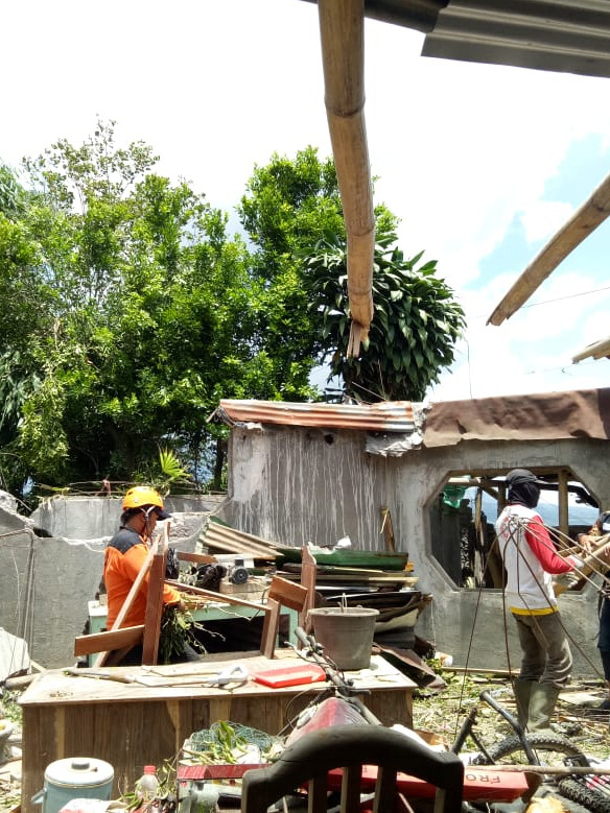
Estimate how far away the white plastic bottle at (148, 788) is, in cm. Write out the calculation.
Edges: (152, 765), (143, 807)
Actual size: about 20.0 cm
Size in pixels = sqrt((152 - 143)^2 + (807 - 765)^2) = 43 px
Focal length: about 720 px
Depth = focal length * actual size / size in pixels = 720 * 20.0 / 43 = 334.9 cm
